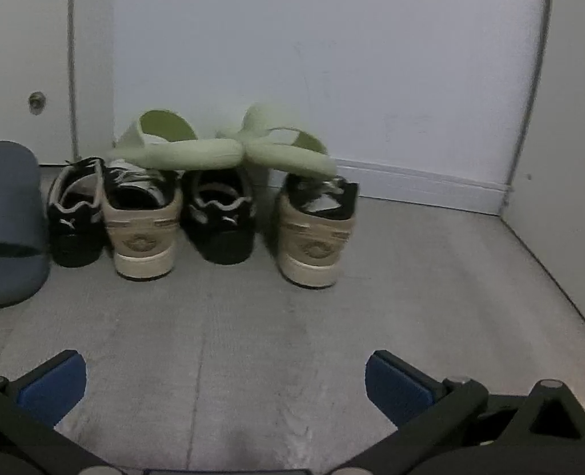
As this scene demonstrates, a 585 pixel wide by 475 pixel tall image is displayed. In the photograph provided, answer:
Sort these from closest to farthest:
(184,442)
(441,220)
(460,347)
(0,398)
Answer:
1. (0,398)
2. (184,442)
3. (460,347)
4. (441,220)

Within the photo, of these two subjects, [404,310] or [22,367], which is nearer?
[22,367]

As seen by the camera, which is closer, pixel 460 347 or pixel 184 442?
pixel 184 442

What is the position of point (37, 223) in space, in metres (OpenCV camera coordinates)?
(-0.291, -0.018, 0.429)

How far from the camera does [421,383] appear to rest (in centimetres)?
10.0

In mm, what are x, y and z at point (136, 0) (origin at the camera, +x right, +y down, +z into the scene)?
(-229, -374, 558)

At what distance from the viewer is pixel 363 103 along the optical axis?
680 mm

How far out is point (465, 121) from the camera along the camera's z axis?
70.4 centimetres

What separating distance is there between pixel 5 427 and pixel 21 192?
0.461 meters

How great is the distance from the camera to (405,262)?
1.894ft

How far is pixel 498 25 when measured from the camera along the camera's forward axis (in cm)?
61.8

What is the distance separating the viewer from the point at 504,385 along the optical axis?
0.392 meters

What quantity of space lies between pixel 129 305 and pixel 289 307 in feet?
0.561

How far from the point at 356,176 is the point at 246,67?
0.859ft

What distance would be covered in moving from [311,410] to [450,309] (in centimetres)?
24.6

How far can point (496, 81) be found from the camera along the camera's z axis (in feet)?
2.195

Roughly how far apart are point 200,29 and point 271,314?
44.7cm

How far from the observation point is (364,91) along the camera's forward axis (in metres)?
0.670

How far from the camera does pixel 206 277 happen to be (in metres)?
0.484

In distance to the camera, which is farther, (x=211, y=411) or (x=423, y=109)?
(x=423, y=109)

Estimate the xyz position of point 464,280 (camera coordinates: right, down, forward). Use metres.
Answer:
(0.243, 0.057, 0.565)

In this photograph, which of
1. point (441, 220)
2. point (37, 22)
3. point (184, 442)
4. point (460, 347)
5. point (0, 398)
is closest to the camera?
point (0, 398)

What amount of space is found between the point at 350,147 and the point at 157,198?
1.213 ft
